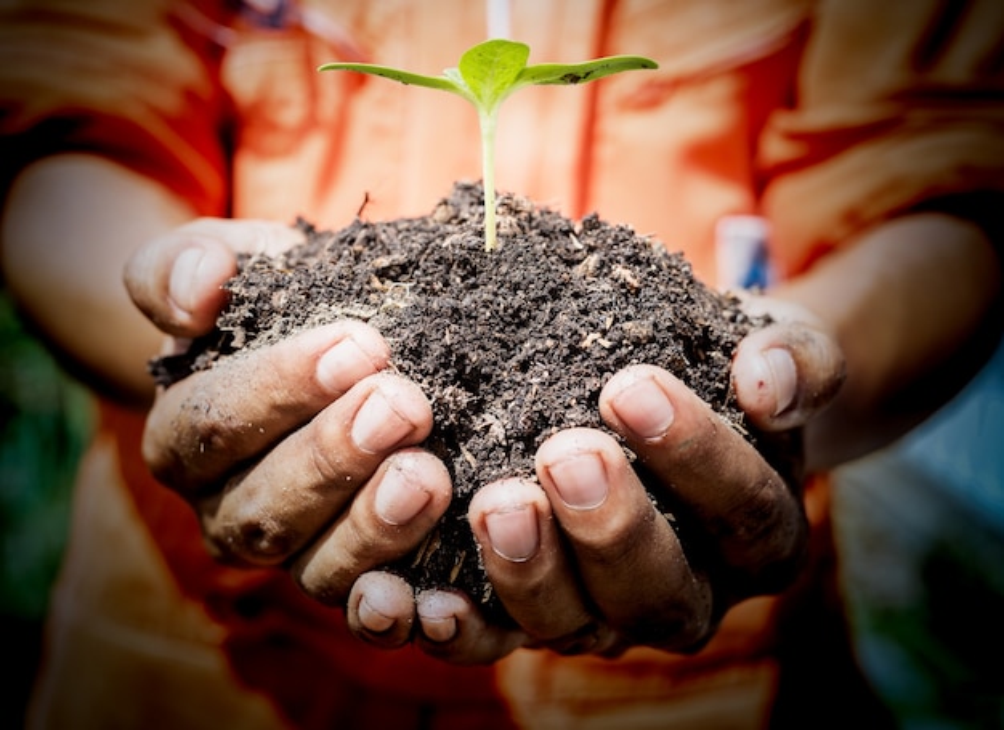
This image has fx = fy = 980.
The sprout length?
Around 7.8 centimeters.
